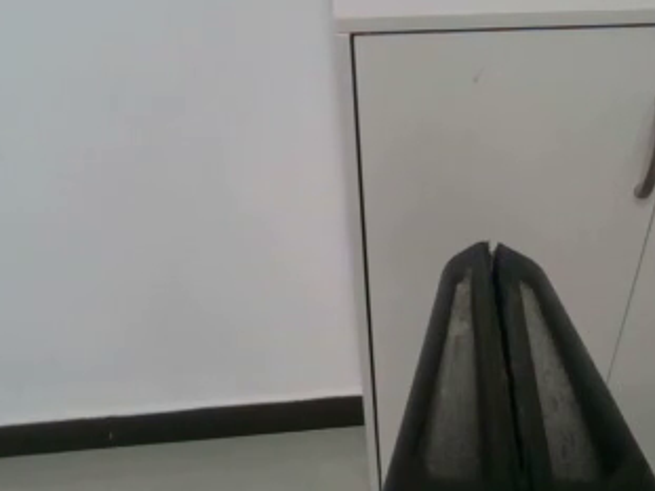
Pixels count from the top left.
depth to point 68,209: 91.7 cm
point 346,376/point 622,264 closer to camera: Point 622,264
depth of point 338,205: 89.2 cm
